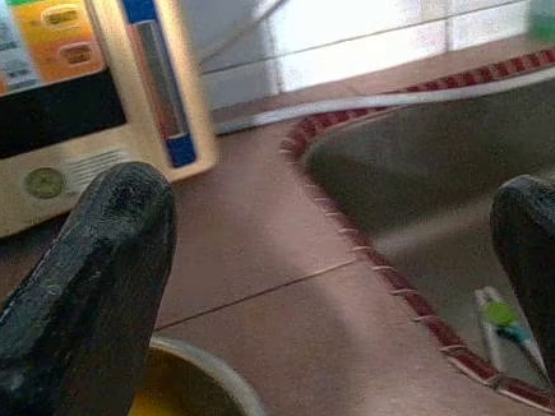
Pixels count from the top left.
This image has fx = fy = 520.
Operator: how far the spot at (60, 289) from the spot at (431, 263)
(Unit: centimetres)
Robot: 43.4 centimetres
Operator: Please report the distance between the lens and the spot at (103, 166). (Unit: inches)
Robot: 11.7 inches
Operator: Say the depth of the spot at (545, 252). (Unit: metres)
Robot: 0.081 metres
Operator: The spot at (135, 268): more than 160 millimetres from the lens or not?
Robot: No
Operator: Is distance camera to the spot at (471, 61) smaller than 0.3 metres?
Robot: No
